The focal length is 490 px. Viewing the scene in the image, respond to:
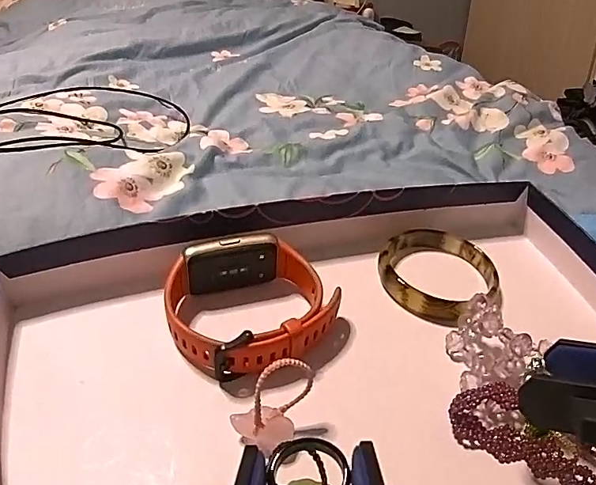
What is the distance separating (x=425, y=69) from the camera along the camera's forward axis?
903mm

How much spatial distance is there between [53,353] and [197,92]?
711 millimetres

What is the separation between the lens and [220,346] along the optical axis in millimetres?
171

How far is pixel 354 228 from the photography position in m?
0.247

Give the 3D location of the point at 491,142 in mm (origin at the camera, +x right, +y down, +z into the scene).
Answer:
(284, -158, 680)

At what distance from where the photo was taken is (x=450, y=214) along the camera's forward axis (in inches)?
10.36

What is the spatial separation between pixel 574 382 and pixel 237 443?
115mm

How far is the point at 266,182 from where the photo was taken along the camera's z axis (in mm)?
539

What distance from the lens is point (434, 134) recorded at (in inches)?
27.26

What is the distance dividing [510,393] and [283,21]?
122.0 centimetres

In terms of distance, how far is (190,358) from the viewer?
0.185m

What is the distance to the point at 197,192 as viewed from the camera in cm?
50.2

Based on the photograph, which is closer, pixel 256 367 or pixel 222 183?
pixel 256 367

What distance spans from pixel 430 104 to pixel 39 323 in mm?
701

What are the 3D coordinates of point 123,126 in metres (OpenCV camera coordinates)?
(-0.243, -0.171, 0.646)

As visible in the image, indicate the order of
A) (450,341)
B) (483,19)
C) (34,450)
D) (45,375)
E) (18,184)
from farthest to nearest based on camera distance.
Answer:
(483,19)
(18,184)
(450,341)
(45,375)
(34,450)

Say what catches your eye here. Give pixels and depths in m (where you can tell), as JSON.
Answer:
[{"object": "floral duvet", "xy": [225, 84], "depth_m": 0.856}, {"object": "amber bangle", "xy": [436, 286]}, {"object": "black cable", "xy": [28, 131]}, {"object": "shallow white-lined tray", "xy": [83, 377], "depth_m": 0.177}, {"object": "pink charm", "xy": [273, 412], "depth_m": 0.158}, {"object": "clear bead bracelet", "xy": [494, 341]}]

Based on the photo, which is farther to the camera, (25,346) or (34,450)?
(25,346)
